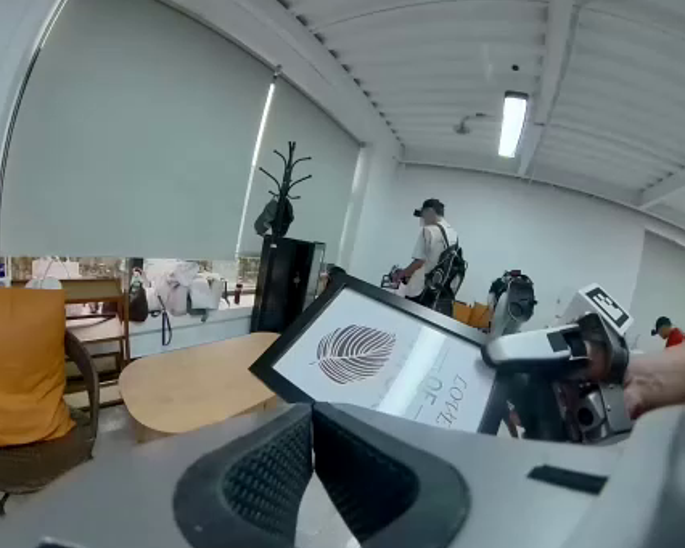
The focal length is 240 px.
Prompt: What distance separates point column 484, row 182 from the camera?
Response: 345 centimeters.

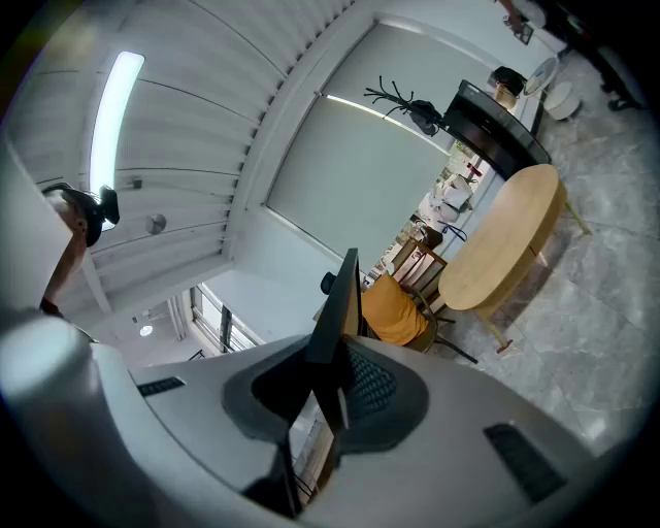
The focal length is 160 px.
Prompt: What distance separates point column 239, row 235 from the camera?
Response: 223 centimeters.

